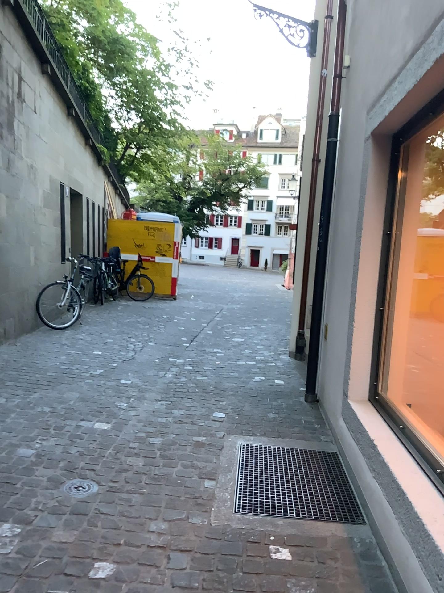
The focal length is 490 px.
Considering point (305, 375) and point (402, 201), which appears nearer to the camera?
point (402, 201)

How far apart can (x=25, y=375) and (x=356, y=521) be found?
3.19m

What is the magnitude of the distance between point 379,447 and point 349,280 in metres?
1.43

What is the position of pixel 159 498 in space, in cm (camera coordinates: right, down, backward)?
(-31, 106, -251)

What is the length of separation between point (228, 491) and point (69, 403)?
68.3 inches

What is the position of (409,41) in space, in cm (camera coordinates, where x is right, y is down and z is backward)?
(85, -112, -223)

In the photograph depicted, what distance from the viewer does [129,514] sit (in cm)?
234

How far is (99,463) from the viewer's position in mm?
2850

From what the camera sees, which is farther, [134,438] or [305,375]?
[305,375]

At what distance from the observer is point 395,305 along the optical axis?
3162 millimetres

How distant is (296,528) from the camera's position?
2.32m

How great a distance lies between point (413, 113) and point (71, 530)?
2.65m

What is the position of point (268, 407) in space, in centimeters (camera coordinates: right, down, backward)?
(40, 99, -416)

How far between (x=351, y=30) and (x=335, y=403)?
117 inches

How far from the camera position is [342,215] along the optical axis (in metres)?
3.89

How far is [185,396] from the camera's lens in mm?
4348

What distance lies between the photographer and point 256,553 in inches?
83.2

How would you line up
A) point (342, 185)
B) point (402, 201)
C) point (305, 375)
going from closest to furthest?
point (402, 201), point (342, 185), point (305, 375)

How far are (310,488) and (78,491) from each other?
1.24 metres

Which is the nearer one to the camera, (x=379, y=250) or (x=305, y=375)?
(x=379, y=250)

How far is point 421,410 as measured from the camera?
2.91m

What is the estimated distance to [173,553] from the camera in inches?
81.8

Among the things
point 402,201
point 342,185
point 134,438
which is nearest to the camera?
point 402,201
